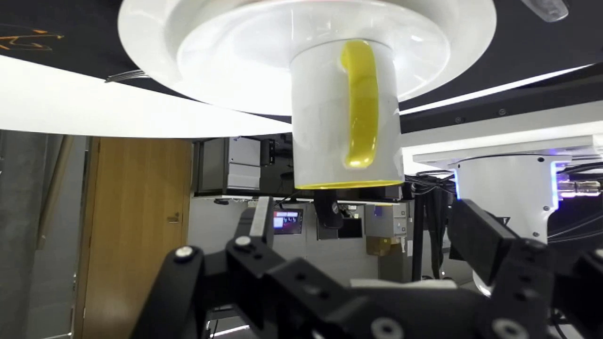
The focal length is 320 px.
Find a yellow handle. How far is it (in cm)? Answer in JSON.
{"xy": [356, 54], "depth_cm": 19.2}
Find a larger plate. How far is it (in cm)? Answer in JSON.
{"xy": [216, 47], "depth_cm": 21.3}
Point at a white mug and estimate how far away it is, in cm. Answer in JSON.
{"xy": [346, 118], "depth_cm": 19.7}
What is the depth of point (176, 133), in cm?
55.5
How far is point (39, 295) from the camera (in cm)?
287.9
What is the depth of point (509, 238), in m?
0.12
